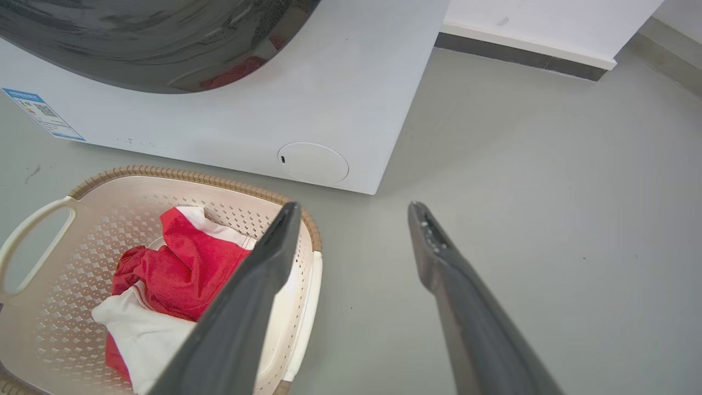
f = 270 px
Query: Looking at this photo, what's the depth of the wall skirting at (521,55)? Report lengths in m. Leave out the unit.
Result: 0.801
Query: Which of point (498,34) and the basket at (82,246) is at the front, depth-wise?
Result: basket at (82,246)
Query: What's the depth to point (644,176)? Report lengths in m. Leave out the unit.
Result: 0.604
